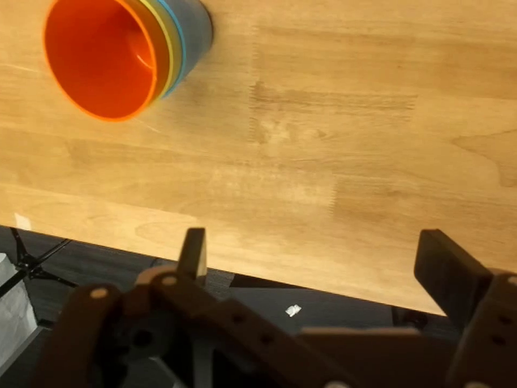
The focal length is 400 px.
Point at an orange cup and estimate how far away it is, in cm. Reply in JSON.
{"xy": [103, 38], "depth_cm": 29.9}
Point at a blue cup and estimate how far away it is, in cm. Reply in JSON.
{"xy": [197, 30], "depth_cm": 29.2}
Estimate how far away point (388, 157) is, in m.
0.340
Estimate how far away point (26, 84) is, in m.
0.415
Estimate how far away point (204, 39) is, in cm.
31.2
